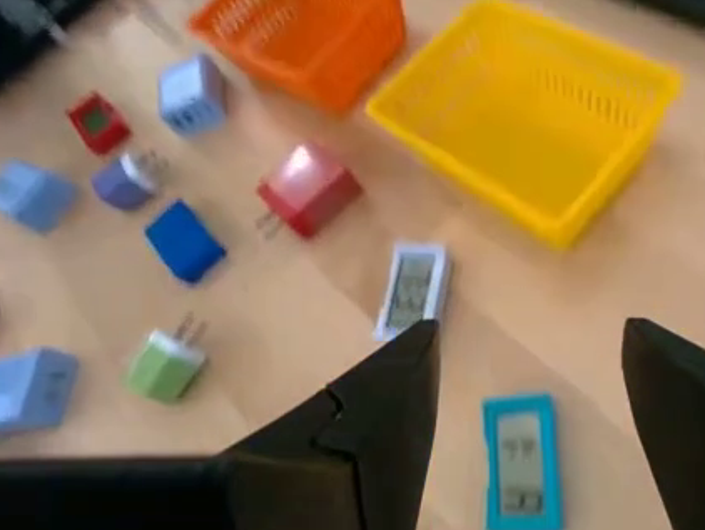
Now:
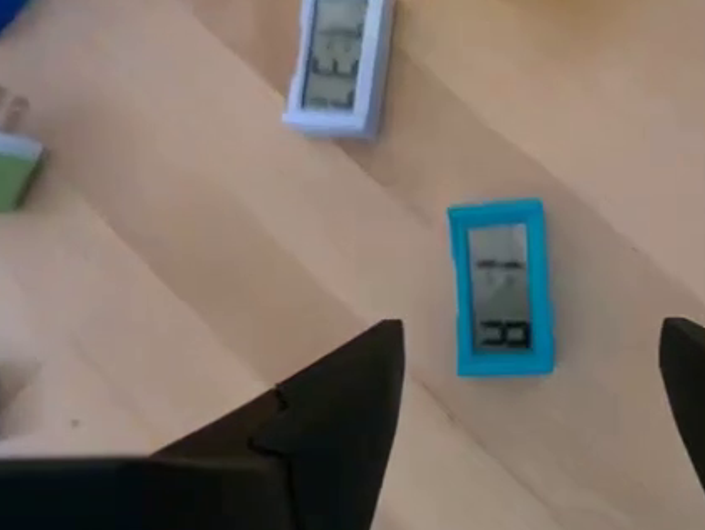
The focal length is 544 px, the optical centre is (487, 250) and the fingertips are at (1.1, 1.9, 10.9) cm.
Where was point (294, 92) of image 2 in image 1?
[381, 318]
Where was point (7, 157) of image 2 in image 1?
[183, 364]
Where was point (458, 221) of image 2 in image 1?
[489, 408]
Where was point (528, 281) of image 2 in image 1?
[541, 457]
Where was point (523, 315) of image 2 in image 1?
[537, 485]
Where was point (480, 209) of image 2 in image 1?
[505, 400]
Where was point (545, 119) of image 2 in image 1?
[555, 336]
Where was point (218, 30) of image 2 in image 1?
[334, 280]
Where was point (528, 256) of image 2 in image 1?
[541, 437]
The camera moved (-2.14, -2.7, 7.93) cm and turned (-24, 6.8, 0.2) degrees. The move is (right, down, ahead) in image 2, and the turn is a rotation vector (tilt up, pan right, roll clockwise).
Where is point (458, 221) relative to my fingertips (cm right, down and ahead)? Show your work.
Match in image 1: (489, 408)
Lens distortion: small
Corrected for the turn = (489, 408) rotated by (24, -6.8, -0.2) degrees = (424, 176)
Disparity in y = 176 − 221 = -45 px
Pixels from centre = 176 − 250 = -74 px
Depth = (focal length × move down − pixels from centre × move ahead) ÷ disparity = (544 × (-2.7) − (-74) × 7.93) ÷ (-45) = (-1468.8 − (-586.82)) ÷ (-45) = -881.98 ÷ (-45) = 19.6 cm
Right of the camera = (x − centre x) × depth ÷ focal length = (458 − 487) × 19.6 ÷ 544 = -1.0 cm
Down from the camera = (y − centre y) × depth ÷ focal length = (221 − 250) × 19.6 ÷ 544 = -1.0 cm
Offset = (right, down, depth) − fingertips = (-1.0, -1.0, 19.6) − (1.1, 1.9, 10.9) = (-2.1, -2.9, 8.7) cm
Would closing now pinch that exact spot? no
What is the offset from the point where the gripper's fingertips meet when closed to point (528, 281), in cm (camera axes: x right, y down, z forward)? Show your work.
Match in image 1: (541, 457)
Lens distortion: small
Corrected for the turn = (541, 457) rotated by (24, -6.8, -0.2) degrees = (474, 219)
Disparity in y = 219 − 281 = -62 px
Pixels from centre = 219 − 250 = -31 px
Depth = (focal length × move down − pixels from centre × move ahead) ÷ disparity = (544 × (-2.7) − (-31) × 7.93) ÷ (-62) = (-1468.8 − (-245.83)) ÷ (-62) = -1222.97 ÷ (-62) = 19.7 cm
Right of the camera = (x − centre x) × depth ÷ focal length = (528 − 487) × 19.7 ÷ 544 = 1.5 cm
Down from the camera = (y − centre y) × depth ÷ focal length = (281 − 250) × 19.7 ÷ 544 = 1.1 cm
Offset = (right, down, depth) − fingertips = (1.5, 1.1, 19.7) − (1.1, 1.9, 10.9) = (0.4, -0.8, 8.8) cm
Would closing now pinch that exact spot? no
